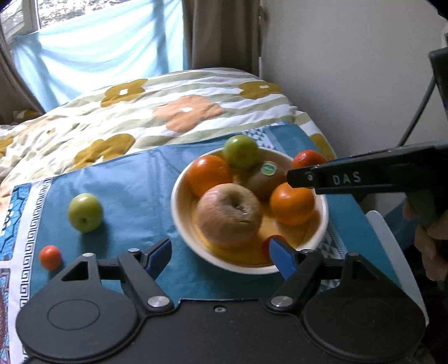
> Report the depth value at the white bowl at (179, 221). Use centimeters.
23.3 cm
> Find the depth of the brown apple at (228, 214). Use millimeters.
200 mm
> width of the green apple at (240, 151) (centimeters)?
4.9 cm
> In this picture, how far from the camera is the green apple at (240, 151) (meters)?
0.276 m
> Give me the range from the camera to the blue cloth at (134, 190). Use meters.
0.305 m
